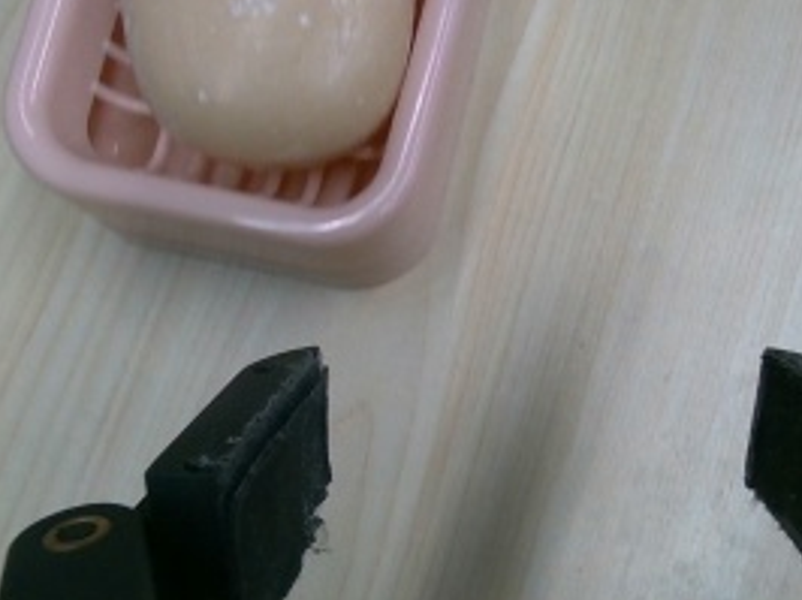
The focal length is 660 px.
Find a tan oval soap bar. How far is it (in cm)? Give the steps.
Pixel: (272, 64)
Opposite edges: (137, 76), (402, 76)
Apparent span = 402 − 137 = 265 px
True span ≈ 5.0 cm
Depth = focal length × true span / apparent span = 660 × 5.0 / 265 = 12.5 cm
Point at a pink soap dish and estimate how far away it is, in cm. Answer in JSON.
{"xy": [333, 221], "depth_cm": 12.5}
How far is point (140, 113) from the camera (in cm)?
14.7
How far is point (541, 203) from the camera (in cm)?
16.0
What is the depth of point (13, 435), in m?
0.15
